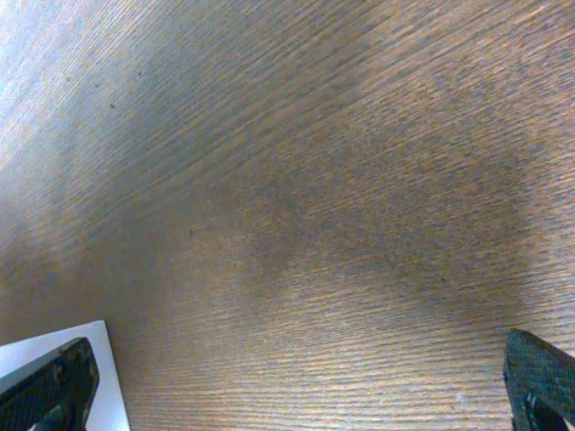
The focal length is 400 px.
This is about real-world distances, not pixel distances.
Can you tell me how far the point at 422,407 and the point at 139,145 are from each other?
19.2cm

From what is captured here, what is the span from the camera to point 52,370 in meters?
0.074

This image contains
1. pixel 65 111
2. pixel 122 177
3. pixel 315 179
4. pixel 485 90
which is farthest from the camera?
pixel 65 111

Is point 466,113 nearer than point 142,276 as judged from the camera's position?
Yes

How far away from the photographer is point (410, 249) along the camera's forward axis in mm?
138

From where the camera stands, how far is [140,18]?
22.0 centimetres

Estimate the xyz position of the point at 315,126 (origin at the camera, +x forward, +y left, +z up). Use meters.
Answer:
(0.158, -0.011, 0.036)

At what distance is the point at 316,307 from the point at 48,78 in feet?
0.870

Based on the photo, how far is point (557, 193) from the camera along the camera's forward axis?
0.370 feet

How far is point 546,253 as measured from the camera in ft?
0.378

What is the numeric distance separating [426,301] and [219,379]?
0.374ft

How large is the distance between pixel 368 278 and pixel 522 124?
7.1 cm

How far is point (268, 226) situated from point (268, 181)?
0.065 feet

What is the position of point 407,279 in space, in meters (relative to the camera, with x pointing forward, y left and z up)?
(0.139, -0.042, -0.023)

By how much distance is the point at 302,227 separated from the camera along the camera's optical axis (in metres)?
0.164

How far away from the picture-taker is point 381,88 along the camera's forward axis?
0.142 meters

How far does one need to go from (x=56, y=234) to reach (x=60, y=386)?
0.249 metres

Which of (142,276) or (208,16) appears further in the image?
(142,276)

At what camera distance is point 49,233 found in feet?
0.965

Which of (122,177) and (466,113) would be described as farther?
(122,177)

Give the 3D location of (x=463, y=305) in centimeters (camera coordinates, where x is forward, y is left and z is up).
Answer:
(12.9, -5.8, -2.9)

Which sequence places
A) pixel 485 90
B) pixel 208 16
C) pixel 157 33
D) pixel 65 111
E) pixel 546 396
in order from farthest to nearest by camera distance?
pixel 65 111
pixel 157 33
pixel 208 16
pixel 485 90
pixel 546 396

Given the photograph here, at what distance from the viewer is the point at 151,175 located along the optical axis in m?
0.220
